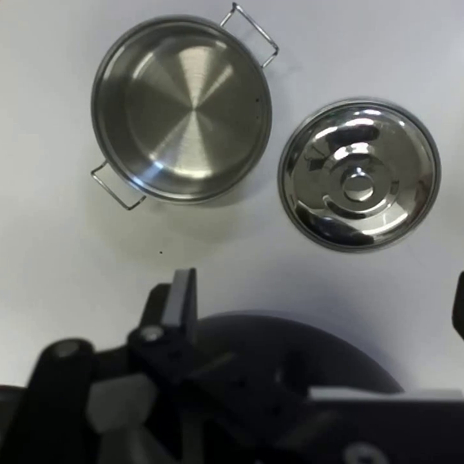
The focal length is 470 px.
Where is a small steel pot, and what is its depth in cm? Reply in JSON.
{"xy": [181, 100], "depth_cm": 29.0}
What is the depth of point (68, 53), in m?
0.29
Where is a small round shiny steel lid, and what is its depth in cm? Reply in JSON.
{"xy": [359, 174], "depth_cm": 28.4}
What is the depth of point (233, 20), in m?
0.27
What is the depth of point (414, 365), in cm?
32.9
